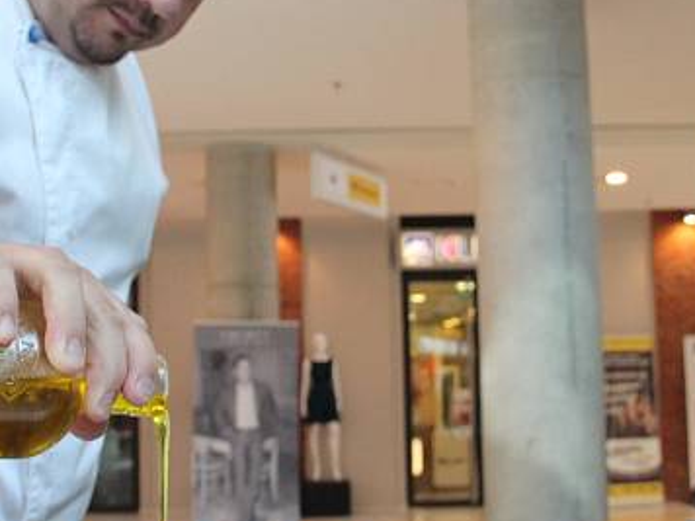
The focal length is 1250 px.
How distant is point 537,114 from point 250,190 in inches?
173

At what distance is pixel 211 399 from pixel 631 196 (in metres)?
7.25

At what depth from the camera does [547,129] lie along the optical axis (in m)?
5.77

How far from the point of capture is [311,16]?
6.82 metres

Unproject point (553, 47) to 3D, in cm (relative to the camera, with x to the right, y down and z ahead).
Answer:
(96, -100, 587)

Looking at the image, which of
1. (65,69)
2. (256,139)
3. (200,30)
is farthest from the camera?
(256,139)

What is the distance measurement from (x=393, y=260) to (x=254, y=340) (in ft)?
21.1

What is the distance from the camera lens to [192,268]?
14009 millimetres

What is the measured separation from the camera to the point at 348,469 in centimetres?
1354

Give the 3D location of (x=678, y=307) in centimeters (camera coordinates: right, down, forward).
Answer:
(377, 53, 1435)

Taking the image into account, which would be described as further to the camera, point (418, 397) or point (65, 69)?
point (418, 397)

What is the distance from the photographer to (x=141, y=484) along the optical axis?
13760 millimetres

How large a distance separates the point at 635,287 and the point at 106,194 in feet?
45.0

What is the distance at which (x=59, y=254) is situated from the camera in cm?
75

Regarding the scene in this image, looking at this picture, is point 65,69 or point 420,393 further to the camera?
point 420,393

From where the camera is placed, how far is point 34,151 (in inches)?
48.8

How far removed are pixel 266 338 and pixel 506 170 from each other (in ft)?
8.02

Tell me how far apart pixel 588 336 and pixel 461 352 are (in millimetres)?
8293

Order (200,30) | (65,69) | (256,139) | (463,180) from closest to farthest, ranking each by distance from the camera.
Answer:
(65,69), (200,30), (256,139), (463,180)

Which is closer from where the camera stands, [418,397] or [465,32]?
[465,32]

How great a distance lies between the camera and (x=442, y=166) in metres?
11.3

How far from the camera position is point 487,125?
5889 mm

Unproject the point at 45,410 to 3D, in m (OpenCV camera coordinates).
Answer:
(-0.19, 0.10, 0.79)
